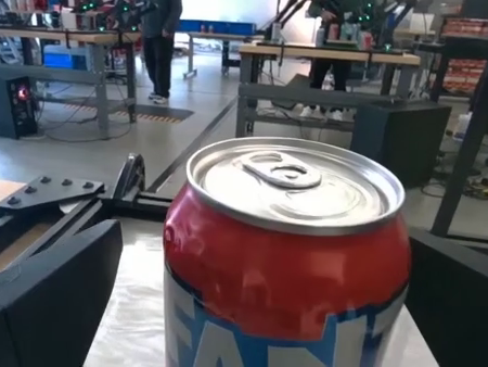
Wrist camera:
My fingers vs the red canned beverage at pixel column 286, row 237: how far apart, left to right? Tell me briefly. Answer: I'd say 0.4 cm to the right.
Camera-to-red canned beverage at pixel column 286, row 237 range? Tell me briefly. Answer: 7.5 cm from the camera.
